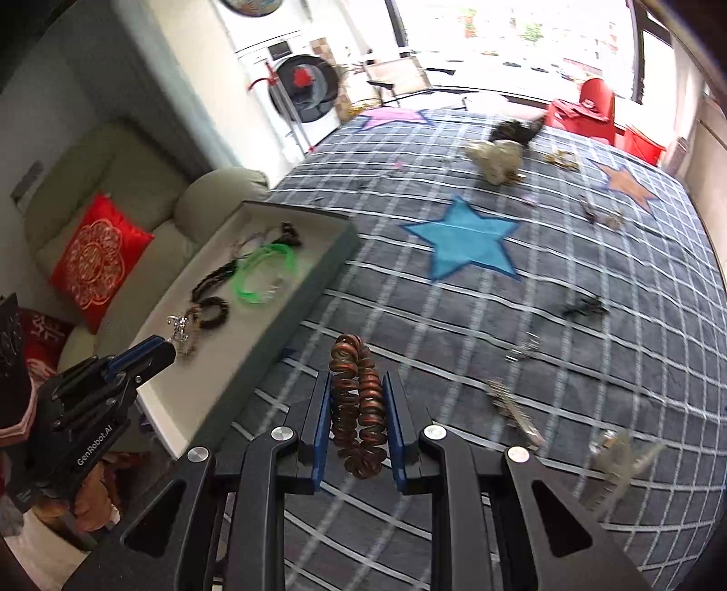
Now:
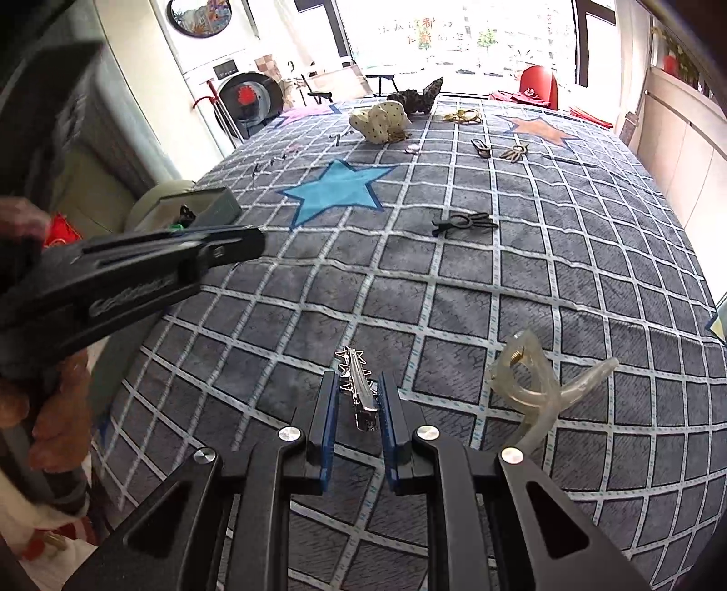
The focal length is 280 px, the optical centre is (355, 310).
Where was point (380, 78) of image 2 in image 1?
[440, 72]
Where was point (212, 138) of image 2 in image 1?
[269, 121]
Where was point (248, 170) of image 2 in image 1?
[350, 183]
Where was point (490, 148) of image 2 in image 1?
[595, 211]
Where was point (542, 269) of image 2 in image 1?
[633, 359]
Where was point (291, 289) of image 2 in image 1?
[445, 358]
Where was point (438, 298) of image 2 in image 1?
[569, 384]
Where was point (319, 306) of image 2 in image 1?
[477, 382]
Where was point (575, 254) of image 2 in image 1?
[654, 344]
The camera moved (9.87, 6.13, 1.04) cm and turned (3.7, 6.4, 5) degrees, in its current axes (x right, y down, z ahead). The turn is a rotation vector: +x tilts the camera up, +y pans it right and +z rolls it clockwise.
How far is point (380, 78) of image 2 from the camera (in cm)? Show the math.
Same point in image 1: (440, 72)
Lens distortion: too large to triangulate
Estimated depth ≈ 130.1 cm
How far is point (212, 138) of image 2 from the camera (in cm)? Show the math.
Same point in image 1: (269, 121)
Lens distortion: too large to triangulate
Estimated depth ≈ 104.3 cm
